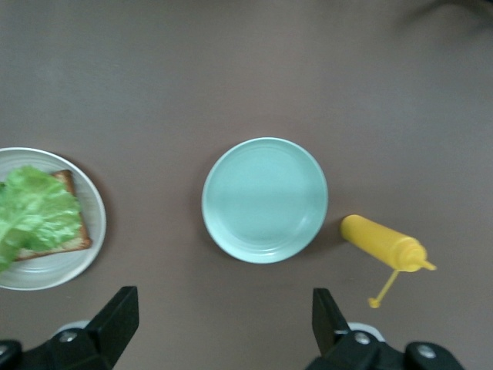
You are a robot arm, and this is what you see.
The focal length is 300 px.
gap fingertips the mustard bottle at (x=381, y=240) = 0.32 metres
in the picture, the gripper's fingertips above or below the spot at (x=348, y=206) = below
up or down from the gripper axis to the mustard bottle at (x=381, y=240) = down
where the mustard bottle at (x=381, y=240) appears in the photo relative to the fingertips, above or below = above
